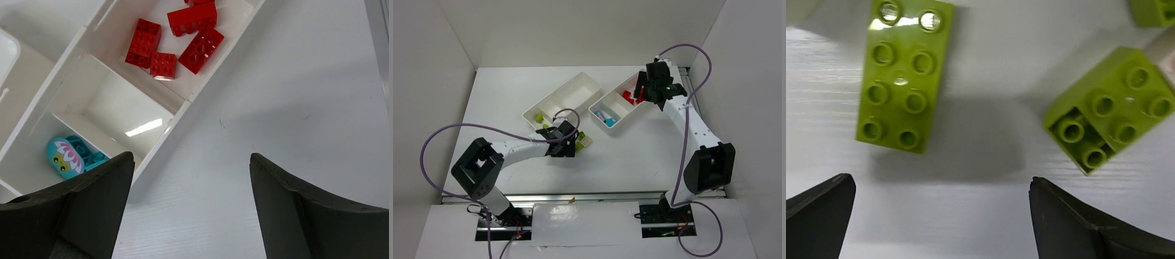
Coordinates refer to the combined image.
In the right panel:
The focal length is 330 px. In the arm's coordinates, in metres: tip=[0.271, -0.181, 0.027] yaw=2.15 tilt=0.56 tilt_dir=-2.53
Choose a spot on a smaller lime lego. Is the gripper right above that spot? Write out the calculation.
Smaller lime lego: pixel (1115, 108)
Where the gripper would land: (940, 170)
Offset right in the image ≈ 0.072 m
Offset up in the image ≈ 0.038 m
Image right, in the arm's axes = (cos(yaw), sin(yaw)) = (cos(2.15), sin(2.15)) = (-0.547, 0.837)
Image up, in the arm's axes = (-sin(yaw), cos(yaw)) = (-0.837, -0.547)
Move = offset right * image right + offset up * image up = 0.072 * (-0.547, 0.837) + 0.038 * (-0.837, -0.547) = (-0.071, 0.039) m
New position = tip + move = (0.271, -0.181) + (-0.071, 0.039) = (0.200, -0.142) m
Distance to move = sqrt((-0.071)^2 + 0.039^2) = 0.081 m
Lined up (within 0.02 m)? 0.081 >= 0.02, so no
